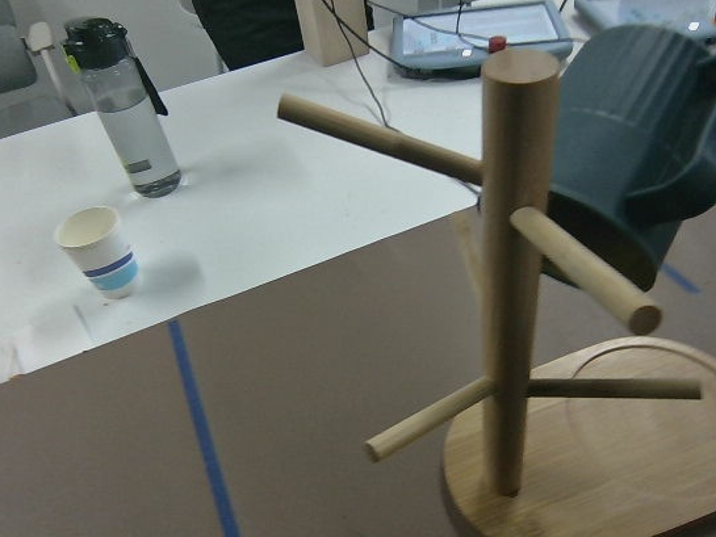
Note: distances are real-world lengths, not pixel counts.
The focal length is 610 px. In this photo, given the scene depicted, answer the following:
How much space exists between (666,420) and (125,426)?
1.290ft

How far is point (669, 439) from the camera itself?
0.367 meters

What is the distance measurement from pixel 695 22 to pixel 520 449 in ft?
2.599

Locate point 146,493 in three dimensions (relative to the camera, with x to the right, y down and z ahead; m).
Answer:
(-0.152, 0.161, 0.439)

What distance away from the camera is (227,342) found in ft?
1.700

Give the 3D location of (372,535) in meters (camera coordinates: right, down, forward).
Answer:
(0.009, 0.168, 0.380)

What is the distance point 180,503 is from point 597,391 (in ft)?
0.961

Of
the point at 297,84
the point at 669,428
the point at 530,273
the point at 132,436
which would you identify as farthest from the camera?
the point at 297,84

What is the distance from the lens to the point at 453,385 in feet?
1.439

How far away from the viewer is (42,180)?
88.3cm

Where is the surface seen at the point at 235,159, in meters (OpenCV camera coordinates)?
(-0.165, -0.148, 0.843)

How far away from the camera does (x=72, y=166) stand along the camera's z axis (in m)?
0.894

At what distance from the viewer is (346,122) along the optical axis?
218 mm

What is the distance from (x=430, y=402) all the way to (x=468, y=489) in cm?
7.1

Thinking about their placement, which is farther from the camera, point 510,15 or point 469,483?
point 510,15

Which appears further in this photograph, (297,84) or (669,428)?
(297,84)

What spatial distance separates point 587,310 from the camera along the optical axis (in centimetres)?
45.3

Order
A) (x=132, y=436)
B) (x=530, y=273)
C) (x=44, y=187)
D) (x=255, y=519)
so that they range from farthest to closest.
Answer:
1. (x=44, y=187)
2. (x=132, y=436)
3. (x=255, y=519)
4. (x=530, y=273)

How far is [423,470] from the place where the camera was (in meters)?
0.400

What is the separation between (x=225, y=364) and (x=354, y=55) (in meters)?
0.678

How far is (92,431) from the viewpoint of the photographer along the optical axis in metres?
0.487

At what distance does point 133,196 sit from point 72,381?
0.350 meters
